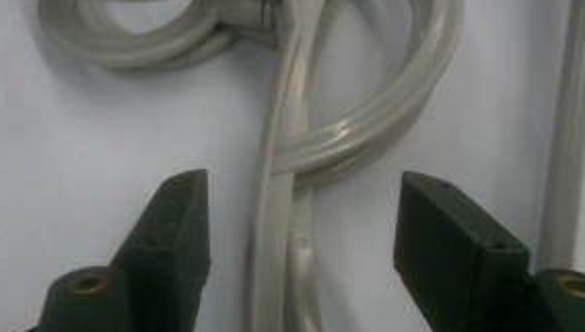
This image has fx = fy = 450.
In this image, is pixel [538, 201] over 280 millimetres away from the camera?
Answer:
No.
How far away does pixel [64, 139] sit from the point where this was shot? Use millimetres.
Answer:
Roughly 145 millimetres.
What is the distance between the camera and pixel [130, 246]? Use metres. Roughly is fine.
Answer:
Roughly 0.07 metres.
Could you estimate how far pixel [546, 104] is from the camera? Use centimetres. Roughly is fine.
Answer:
Roughly 18 centimetres.
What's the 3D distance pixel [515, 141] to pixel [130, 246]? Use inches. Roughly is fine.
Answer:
Roughly 6 inches.
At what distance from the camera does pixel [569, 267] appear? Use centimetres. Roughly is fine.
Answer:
Roughly 15 centimetres.
